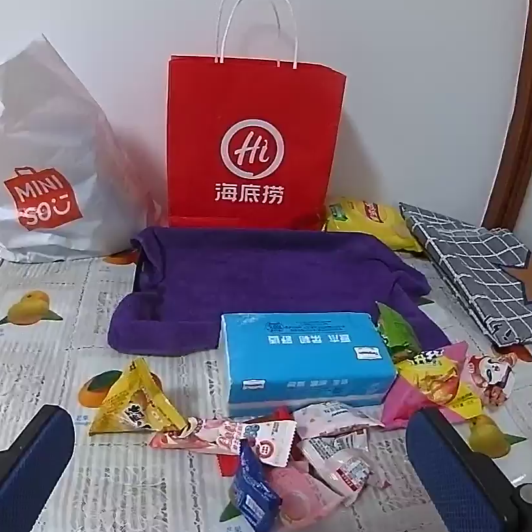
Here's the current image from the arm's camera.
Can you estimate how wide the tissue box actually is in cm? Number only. 8.6
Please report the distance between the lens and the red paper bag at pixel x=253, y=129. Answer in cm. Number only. 48.8
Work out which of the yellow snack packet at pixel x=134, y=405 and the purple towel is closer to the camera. yellow snack packet
